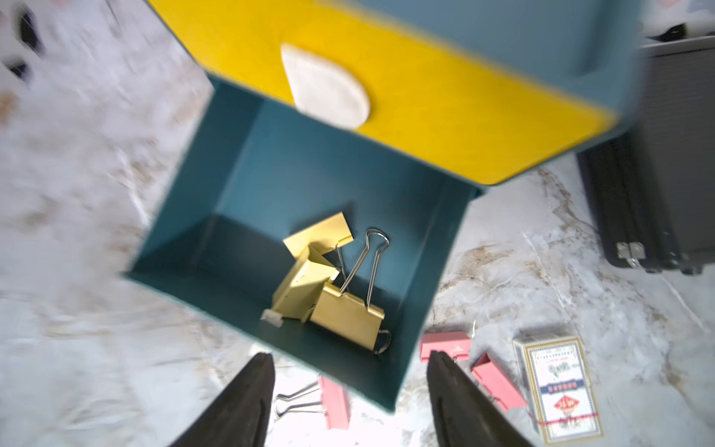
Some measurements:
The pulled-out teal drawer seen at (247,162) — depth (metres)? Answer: It's roughly 0.220 m from the lens.
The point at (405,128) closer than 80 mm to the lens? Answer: No
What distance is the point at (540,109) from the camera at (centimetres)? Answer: 7.9 cm, roughly.
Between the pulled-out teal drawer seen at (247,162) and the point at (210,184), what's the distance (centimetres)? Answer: Around 3.7 cm.
